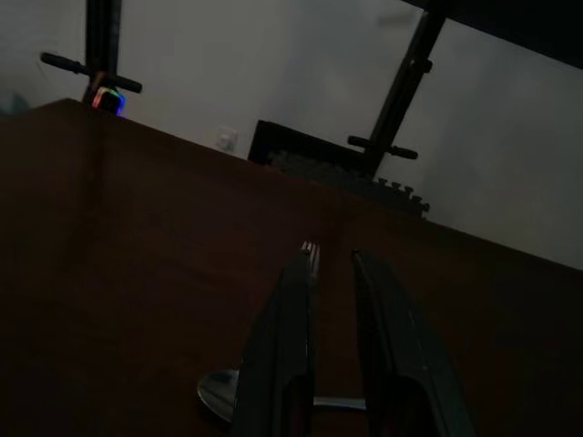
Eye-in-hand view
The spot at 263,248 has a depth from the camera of 37.0cm.
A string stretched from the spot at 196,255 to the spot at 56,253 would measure 10.5cm.
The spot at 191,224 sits 36.3cm from the camera.
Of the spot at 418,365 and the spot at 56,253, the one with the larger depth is the spot at 56,253.
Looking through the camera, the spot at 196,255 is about 32.7cm away.
